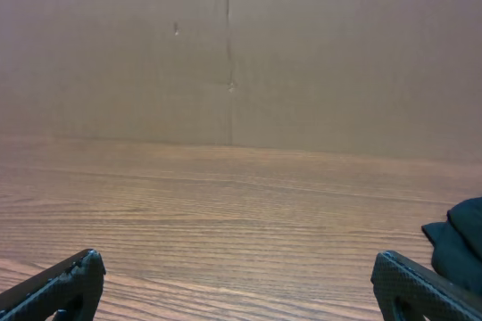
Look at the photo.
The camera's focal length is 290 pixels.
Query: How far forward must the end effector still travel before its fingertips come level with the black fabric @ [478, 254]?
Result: 0.173 m
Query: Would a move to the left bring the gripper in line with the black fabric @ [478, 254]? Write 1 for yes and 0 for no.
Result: 0
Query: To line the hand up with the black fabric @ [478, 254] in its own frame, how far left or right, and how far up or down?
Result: right by 0.264 m; down by 0.155 m
